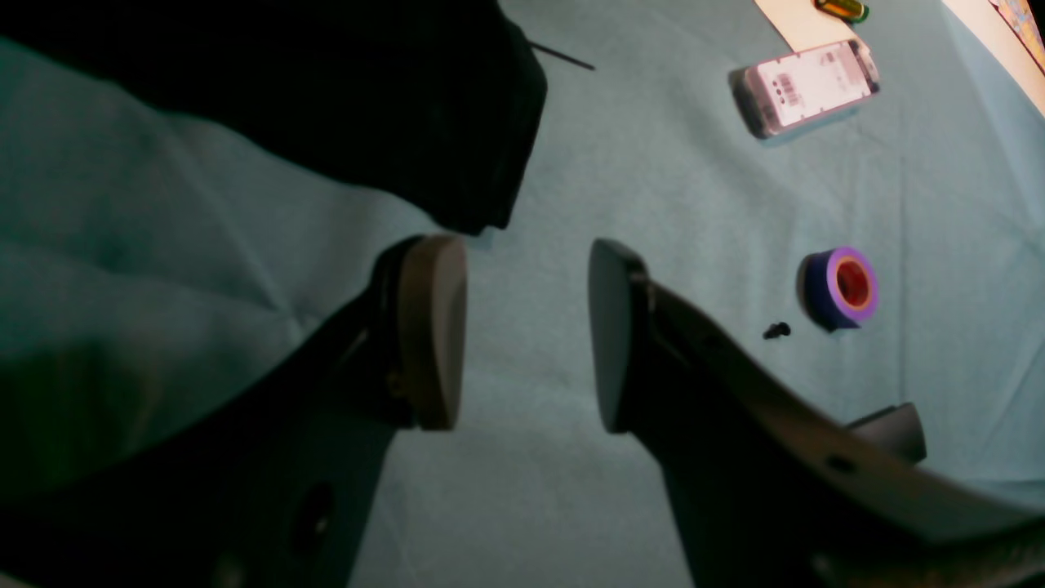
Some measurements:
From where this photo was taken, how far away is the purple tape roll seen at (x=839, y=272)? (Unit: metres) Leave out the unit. 0.305
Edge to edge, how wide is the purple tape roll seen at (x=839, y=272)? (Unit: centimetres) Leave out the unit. 5.1
